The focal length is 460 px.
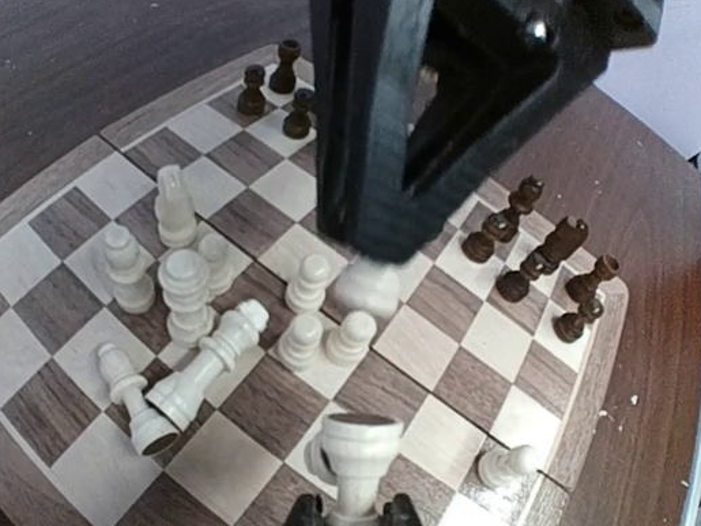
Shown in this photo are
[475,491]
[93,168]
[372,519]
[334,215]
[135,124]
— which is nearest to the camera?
[372,519]

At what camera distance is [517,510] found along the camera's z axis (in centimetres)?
15.9

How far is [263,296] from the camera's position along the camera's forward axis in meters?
0.185

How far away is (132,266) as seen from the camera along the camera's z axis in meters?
0.145

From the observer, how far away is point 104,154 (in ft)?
0.667

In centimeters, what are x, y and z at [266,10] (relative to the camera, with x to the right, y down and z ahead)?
(-7.6, -22.8, 36.8)

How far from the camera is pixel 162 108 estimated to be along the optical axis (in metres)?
0.230

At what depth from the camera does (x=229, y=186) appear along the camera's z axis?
21.2 centimetres

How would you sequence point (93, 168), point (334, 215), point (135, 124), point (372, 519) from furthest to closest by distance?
point (135, 124), point (93, 168), point (334, 215), point (372, 519)

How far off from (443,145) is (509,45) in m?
0.029

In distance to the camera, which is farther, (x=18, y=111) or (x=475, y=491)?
(x=18, y=111)

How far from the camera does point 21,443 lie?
126 mm

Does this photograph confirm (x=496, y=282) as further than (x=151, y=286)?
Yes

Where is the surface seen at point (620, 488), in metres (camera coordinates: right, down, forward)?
(0.149, 0.123, 0.202)

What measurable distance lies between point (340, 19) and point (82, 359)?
0.476 feet

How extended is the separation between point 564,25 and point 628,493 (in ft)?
0.784

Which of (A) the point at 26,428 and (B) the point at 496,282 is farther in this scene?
(B) the point at 496,282

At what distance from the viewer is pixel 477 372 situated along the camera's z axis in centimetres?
19.1

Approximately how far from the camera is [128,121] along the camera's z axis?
0.219 meters

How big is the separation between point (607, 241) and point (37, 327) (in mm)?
358

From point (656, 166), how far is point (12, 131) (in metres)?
0.574

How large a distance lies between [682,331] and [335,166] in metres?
0.320

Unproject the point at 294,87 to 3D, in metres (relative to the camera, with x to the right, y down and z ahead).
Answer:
(-0.034, -0.108, 0.268)
